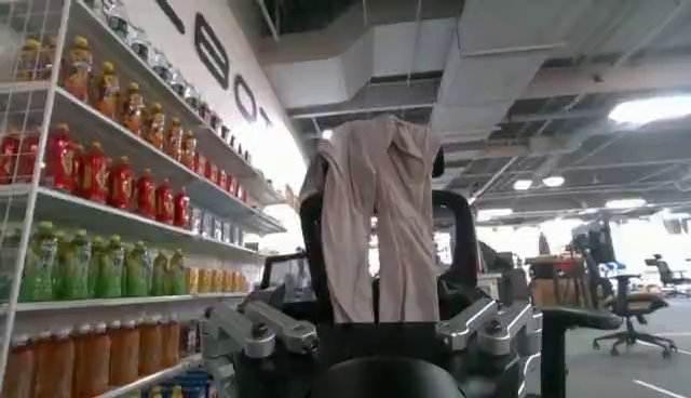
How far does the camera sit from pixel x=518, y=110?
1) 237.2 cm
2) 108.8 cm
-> 2)
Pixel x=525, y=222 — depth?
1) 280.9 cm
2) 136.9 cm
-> 2)
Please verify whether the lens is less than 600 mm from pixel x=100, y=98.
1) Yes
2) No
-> 1)
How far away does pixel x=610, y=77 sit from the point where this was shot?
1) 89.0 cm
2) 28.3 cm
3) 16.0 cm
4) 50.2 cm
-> 1)
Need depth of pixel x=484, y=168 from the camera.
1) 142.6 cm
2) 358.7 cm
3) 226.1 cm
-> 1)
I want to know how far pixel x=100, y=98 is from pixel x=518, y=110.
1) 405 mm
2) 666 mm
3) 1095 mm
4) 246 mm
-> 3)
